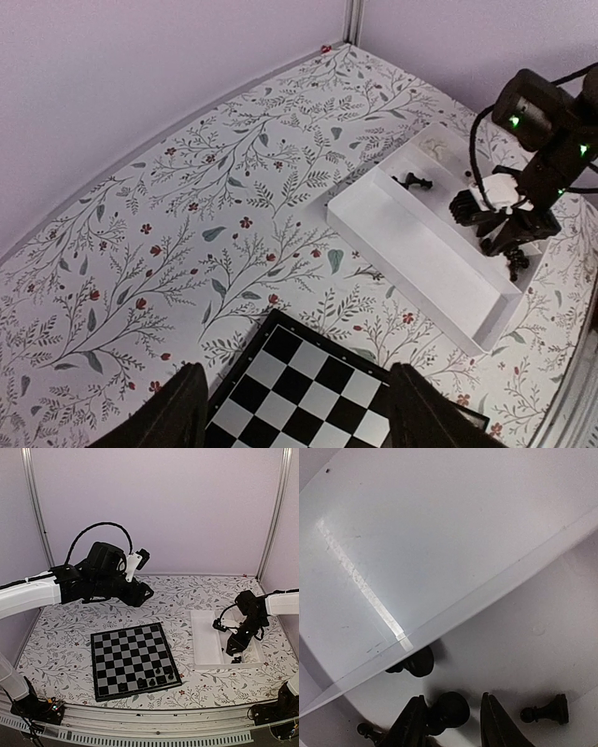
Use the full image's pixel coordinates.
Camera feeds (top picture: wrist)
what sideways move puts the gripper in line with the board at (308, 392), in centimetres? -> right by 1.2 cm
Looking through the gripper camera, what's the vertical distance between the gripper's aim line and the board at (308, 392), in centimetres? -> down by 19.5 cm
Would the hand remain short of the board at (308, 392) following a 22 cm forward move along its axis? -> nope
